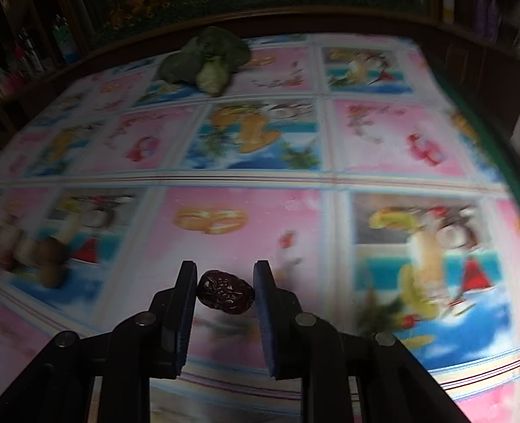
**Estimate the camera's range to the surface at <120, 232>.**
18.9 centimetres

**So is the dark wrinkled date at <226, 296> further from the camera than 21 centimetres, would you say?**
No

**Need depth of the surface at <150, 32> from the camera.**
95.0 centimetres

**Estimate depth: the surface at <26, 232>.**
20.1 centimetres

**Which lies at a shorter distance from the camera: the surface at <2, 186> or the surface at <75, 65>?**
The surface at <2, 186>

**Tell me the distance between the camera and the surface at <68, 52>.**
97.0 centimetres

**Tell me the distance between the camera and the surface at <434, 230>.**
16.0 centimetres

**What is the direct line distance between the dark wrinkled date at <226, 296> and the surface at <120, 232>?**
12.7 centimetres

